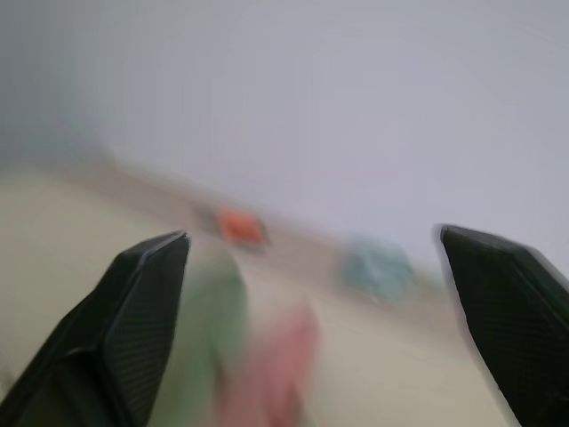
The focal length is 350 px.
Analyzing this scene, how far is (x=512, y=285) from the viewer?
0.069m

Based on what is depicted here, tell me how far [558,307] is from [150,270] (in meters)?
0.077

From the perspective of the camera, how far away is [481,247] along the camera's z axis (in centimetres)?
8.0

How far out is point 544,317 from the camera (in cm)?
6.1

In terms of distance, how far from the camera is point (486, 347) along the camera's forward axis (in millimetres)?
79

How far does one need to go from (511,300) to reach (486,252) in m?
0.012

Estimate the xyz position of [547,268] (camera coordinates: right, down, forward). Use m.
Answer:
(0.052, 0.011, 0.068)

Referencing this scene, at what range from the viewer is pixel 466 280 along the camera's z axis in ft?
0.289

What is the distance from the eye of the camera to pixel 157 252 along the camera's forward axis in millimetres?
79

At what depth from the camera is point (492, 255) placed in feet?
0.247

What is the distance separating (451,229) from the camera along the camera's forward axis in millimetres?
95

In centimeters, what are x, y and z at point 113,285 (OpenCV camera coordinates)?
(-3.2, 1.4, 6.6)

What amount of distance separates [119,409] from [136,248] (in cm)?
3.1

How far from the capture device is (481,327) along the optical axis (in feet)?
0.267

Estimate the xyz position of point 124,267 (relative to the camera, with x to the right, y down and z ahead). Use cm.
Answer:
(-3.1, 1.1, 7.0)
